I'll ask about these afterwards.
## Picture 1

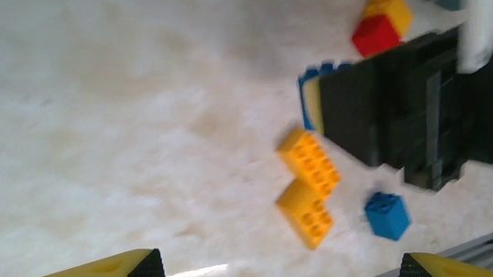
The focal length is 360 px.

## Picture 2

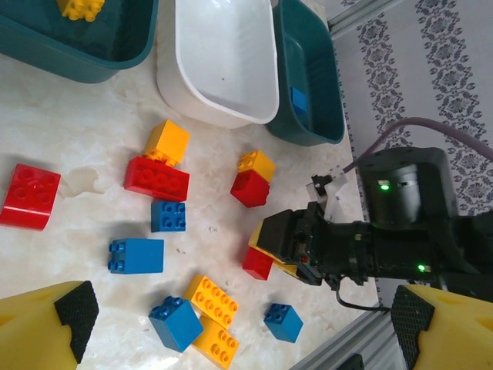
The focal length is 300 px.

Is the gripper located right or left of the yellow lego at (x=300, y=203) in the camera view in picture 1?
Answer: left
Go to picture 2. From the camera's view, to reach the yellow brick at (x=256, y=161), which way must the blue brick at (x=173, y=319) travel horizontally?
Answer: right
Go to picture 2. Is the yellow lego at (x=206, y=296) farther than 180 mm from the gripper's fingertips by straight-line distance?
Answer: yes
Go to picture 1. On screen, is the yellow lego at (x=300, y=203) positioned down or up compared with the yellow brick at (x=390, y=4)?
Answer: down
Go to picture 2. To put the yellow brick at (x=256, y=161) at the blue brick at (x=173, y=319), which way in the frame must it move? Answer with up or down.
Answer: down
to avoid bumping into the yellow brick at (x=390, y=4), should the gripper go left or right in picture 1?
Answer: left
